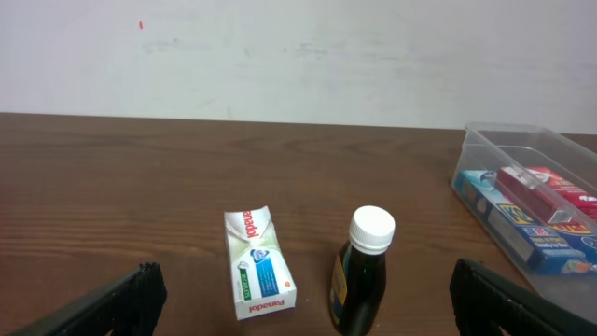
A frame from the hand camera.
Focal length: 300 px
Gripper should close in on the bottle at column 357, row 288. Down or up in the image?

down

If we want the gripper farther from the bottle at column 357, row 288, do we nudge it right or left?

left

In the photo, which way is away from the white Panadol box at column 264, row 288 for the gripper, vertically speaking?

up

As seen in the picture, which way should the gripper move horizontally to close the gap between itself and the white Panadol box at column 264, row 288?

left

